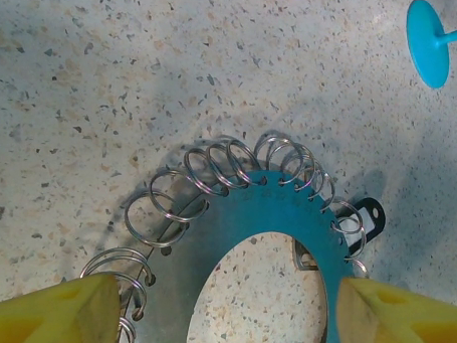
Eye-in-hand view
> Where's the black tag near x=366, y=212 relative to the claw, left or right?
Right
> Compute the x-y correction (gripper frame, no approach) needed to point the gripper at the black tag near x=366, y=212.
Right: 8.0 centimeters and down: 6.1 centimeters
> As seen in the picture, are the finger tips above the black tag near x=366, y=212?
No
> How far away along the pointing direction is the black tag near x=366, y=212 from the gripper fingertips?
12.1 centimeters
